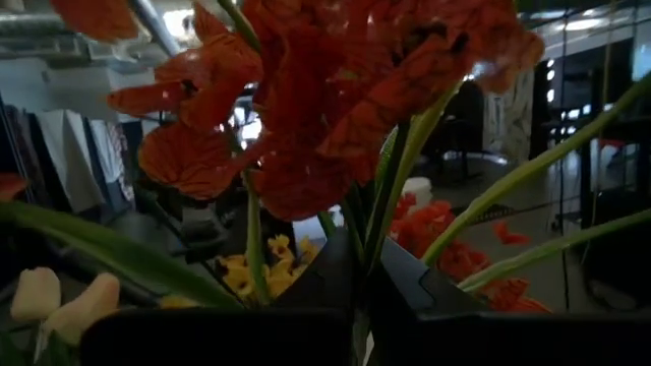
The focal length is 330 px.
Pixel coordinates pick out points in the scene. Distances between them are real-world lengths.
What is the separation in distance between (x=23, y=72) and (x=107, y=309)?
18.533 feet

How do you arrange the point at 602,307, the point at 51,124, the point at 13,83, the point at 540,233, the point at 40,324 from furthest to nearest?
the point at 13,83 → the point at 51,124 → the point at 540,233 → the point at 602,307 → the point at 40,324

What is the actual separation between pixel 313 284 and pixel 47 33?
17.861 ft

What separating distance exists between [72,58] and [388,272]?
589.2 cm

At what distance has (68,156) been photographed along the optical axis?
373.7cm

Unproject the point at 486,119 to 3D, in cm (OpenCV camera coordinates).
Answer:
(244.2, -98.7, 502.9)

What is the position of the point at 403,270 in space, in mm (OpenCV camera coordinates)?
(17, 20, 73)

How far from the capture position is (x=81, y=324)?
28.2cm

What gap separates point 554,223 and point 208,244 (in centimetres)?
305.0

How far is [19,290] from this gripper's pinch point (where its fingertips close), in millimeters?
345

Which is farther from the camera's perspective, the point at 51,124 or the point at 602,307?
the point at 51,124

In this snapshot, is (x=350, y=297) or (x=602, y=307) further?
(x=602, y=307)

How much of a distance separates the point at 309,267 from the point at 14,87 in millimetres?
5851

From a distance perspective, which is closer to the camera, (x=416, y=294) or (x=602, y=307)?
(x=416, y=294)

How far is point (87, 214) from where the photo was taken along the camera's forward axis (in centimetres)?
386.7

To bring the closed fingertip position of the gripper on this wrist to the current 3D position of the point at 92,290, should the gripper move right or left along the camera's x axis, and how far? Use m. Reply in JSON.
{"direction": "left", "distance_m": 0.223}

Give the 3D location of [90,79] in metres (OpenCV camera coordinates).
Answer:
(-3.360, -1.462, 4.572)

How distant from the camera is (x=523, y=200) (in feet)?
11.81

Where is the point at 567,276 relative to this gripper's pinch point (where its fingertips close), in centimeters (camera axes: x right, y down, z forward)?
(159.3, 60.3, 206.8)

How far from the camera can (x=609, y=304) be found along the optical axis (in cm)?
189.0

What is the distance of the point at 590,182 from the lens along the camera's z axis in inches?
101.57

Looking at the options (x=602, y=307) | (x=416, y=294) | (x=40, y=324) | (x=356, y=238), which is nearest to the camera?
(x=416, y=294)

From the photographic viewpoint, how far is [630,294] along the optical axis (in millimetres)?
1949

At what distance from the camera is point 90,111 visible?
4.56 meters

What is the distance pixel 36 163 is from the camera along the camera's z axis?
3.27 meters

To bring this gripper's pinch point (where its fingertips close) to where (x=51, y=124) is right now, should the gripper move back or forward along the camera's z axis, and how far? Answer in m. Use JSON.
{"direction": "forward", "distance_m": 3.488}

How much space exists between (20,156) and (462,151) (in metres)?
5.12
